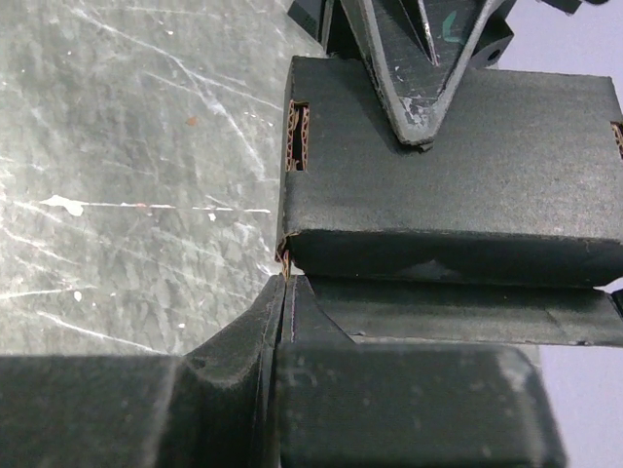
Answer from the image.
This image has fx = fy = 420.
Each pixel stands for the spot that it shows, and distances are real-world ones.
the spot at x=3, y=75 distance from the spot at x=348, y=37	356 millimeters
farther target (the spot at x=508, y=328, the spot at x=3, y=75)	The spot at x=3, y=75
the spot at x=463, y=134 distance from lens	154 millimeters
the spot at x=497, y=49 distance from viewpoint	228 millimeters
